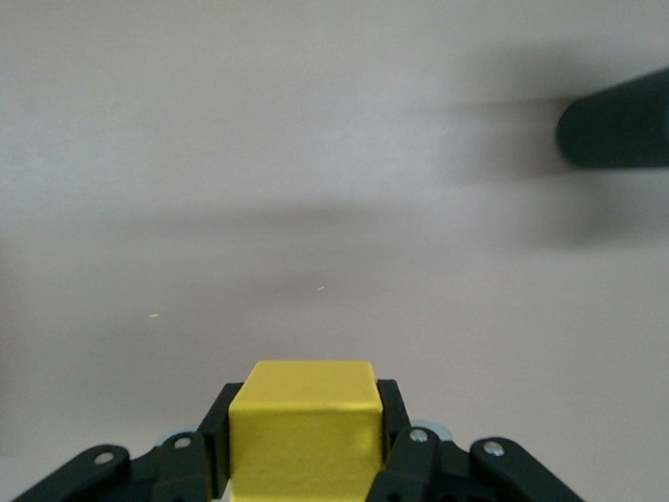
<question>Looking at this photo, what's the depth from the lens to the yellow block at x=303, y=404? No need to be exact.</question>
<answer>I'd say 130 millimeters.</answer>
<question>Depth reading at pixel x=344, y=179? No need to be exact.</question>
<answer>543 millimeters or so.</answer>
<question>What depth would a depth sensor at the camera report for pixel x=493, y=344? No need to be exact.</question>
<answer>Roughly 580 millimeters.</answer>
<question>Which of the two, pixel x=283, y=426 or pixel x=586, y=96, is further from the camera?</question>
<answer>Pixel x=586, y=96 is the farther one.</answer>
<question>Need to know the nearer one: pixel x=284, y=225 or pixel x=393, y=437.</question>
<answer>It looks like pixel x=393, y=437 is nearer.</answer>
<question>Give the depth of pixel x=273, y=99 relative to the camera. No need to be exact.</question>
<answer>The camera is 527 millimeters from pixel x=273, y=99.</answer>
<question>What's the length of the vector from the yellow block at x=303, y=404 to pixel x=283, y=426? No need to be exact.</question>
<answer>Somewhere around 9 millimeters.</answer>
